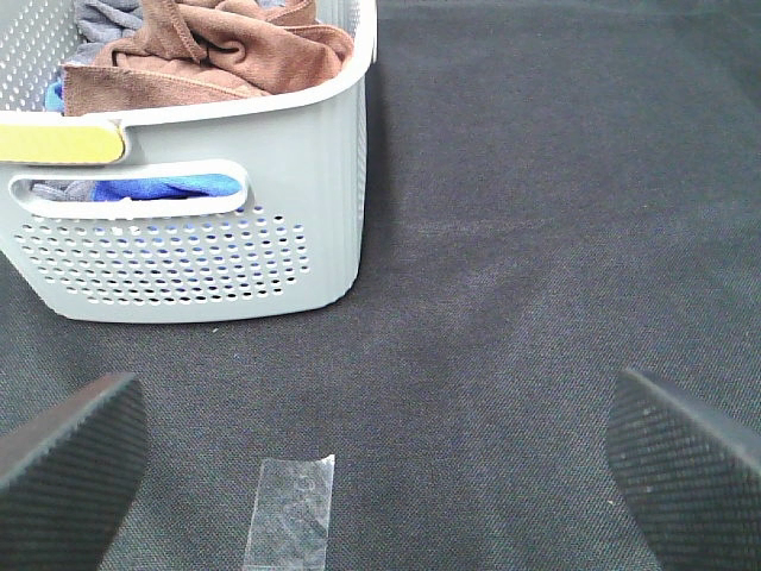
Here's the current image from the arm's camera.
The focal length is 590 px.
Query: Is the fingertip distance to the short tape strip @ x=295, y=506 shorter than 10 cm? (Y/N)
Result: N
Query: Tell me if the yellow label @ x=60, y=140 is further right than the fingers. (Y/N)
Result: N
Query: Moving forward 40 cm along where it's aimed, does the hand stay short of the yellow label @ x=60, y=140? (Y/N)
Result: N
